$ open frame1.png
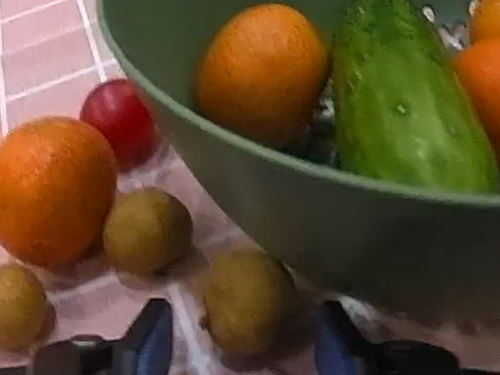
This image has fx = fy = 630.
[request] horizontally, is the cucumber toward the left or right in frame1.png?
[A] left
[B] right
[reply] B
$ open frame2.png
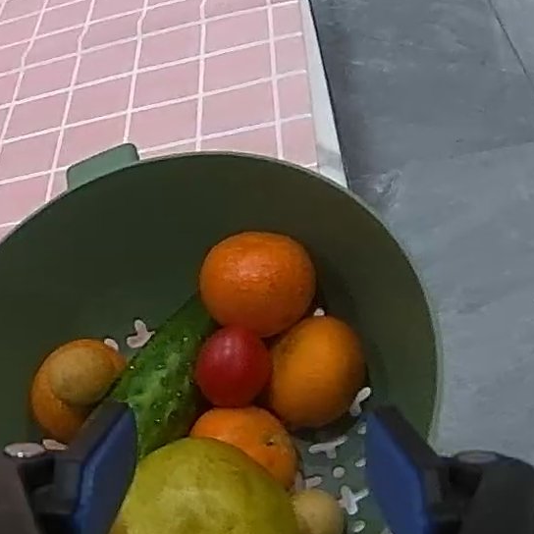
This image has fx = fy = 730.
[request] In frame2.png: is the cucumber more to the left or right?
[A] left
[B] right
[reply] A
